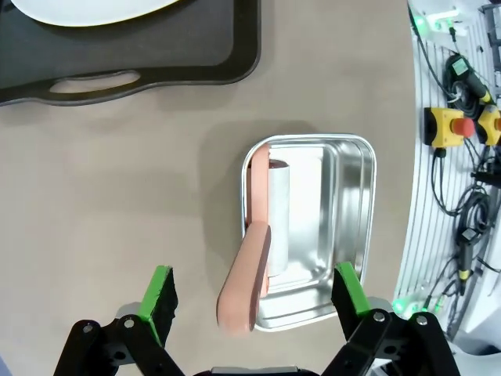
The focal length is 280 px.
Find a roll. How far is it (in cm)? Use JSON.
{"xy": [279, 168], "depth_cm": 23.1}
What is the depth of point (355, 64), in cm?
27.7
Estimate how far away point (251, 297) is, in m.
0.126
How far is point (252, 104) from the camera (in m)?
0.259
